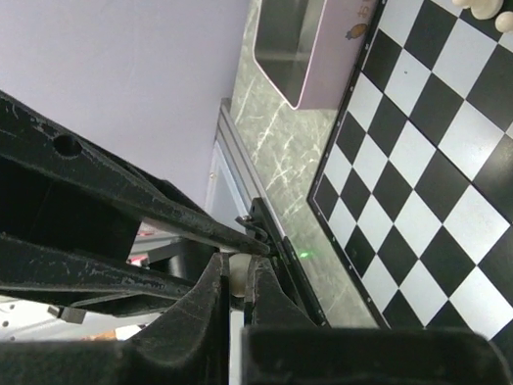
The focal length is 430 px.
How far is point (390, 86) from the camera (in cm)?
28.5
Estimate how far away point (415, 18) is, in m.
0.258
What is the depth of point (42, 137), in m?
0.147
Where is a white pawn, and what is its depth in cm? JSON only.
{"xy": [485, 0], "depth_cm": 20.6}
